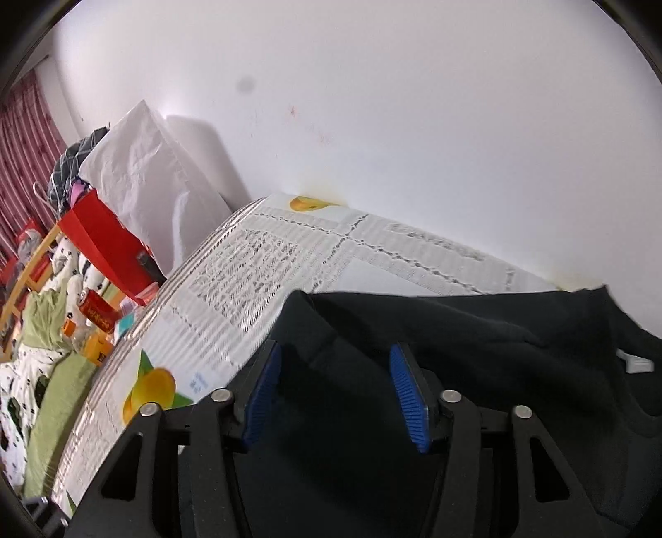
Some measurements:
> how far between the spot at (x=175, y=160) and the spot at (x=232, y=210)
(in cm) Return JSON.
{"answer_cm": 10.9}
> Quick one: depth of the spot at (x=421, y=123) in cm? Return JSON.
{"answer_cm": 11.5}
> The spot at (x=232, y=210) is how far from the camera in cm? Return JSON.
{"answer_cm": 32.4}
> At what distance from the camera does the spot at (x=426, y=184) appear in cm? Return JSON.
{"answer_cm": 14.3}
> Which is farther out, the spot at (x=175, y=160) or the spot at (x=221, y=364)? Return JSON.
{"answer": "spot at (x=175, y=160)"}
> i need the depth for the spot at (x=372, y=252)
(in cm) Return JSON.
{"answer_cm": 19.2}
